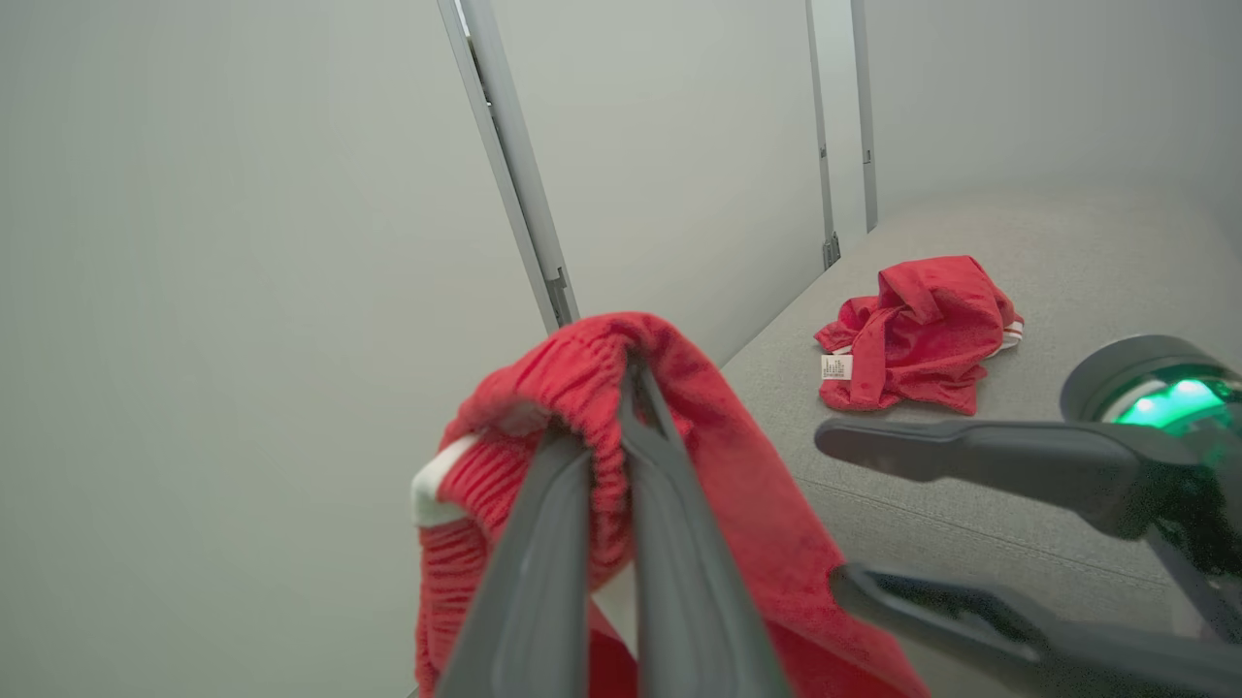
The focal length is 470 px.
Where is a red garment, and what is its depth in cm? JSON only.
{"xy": [920, 331], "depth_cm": 44.6}
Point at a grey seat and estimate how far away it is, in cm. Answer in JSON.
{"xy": [1110, 260], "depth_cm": 61.5}
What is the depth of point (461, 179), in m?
0.617
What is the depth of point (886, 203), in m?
1.445
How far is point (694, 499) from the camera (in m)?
0.062
